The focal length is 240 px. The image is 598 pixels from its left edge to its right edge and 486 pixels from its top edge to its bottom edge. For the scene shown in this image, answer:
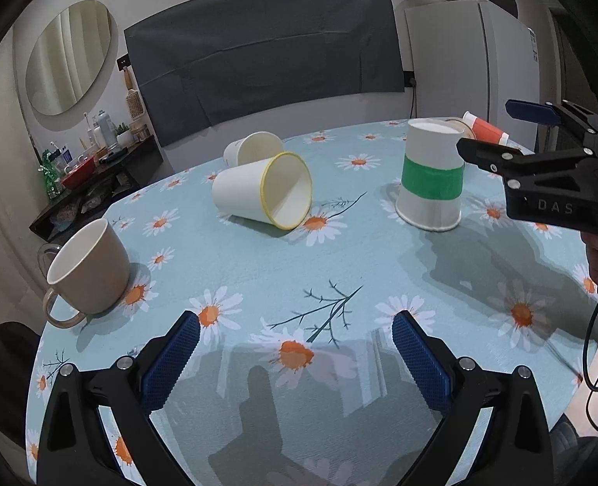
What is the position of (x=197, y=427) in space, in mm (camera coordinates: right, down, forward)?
(-62, 113, 104)

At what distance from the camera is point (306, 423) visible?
0.104m

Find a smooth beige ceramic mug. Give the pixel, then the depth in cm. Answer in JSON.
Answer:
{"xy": [90, 269], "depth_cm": 15.4}

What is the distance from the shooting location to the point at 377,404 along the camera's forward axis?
0.105m

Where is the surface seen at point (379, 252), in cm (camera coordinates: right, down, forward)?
(6.7, 0.8, 19.3)

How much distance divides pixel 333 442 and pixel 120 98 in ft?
3.848

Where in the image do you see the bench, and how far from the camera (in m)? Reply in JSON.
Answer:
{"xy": [257, 265], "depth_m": 0.205}

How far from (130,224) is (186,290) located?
0.235m

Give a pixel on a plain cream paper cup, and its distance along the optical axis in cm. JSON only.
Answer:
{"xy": [253, 148], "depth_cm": 29.3}

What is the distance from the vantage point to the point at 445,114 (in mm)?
814

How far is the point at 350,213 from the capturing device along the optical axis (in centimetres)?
24.0

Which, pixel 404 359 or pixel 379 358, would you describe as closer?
pixel 404 359

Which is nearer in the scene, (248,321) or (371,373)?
(371,373)

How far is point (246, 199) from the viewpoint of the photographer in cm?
20.9

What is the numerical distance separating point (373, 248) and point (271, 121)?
89.5 cm

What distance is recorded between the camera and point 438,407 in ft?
0.185

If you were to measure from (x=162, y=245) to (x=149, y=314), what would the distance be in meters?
0.105

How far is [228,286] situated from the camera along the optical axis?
191mm

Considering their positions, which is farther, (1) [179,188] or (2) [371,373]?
(1) [179,188]

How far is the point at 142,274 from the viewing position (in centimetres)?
22.2
